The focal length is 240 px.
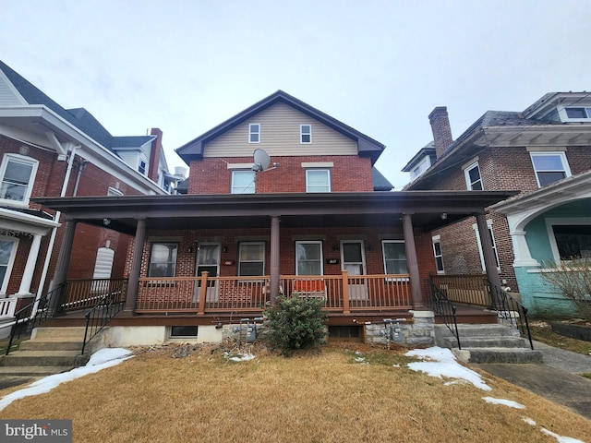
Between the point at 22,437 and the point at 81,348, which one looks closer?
the point at 22,437

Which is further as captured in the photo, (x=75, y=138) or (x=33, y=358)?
(x=75, y=138)

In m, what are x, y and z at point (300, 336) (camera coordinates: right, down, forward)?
(0.12, 2.61, 5.54)

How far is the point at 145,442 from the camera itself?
2730mm

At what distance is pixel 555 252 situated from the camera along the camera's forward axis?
9.63m

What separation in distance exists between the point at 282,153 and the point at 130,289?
7462mm

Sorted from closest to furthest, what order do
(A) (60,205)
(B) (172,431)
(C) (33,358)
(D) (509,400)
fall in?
1. (B) (172,431)
2. (D) (509,400)
3. (C) (33,358)
4. (A) (60,205)

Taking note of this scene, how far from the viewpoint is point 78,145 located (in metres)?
10.7

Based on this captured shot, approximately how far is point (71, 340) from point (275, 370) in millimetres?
5248

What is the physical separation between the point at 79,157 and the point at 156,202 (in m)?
7.22

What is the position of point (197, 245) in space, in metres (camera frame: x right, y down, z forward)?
(-3.78, 0.90, 9.38)

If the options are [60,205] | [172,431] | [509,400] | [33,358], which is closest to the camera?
[172,431]

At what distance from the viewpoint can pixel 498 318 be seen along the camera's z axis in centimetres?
636

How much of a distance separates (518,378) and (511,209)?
769 centimetres

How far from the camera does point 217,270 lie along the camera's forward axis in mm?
9195

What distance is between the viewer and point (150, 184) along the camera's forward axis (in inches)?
627

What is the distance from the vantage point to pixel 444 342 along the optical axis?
5.93 metres

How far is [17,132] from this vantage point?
942 centimetres

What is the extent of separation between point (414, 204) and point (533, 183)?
7687 mm

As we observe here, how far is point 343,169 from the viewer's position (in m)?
10.6

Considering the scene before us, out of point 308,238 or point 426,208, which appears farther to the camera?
point 308,238

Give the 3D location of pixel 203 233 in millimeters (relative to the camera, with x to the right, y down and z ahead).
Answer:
(-3540, 480, 9414)

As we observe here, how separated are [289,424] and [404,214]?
5917 mm
